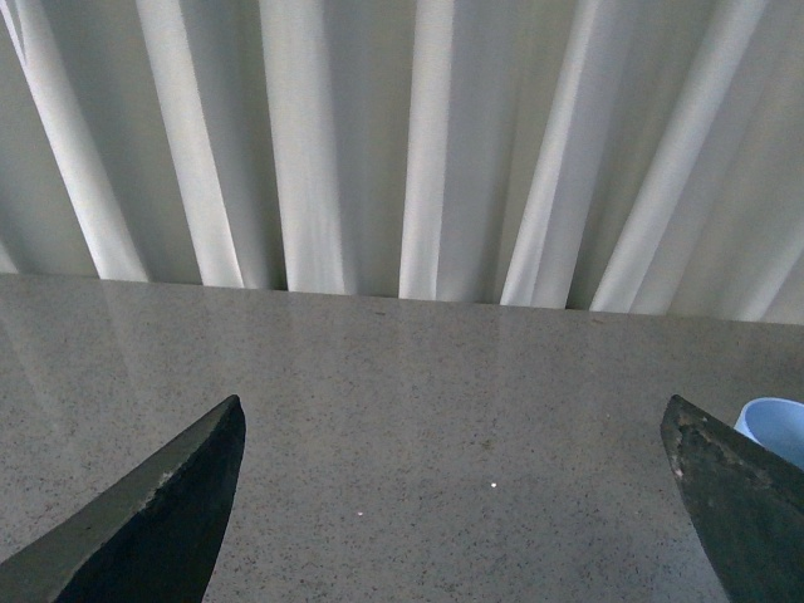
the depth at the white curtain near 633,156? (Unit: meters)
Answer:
About 0.570 meters from the camera.
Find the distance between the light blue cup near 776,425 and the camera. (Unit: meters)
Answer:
About 0.370 meters.
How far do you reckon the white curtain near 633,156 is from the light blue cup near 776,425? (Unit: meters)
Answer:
approx 0.329 meters
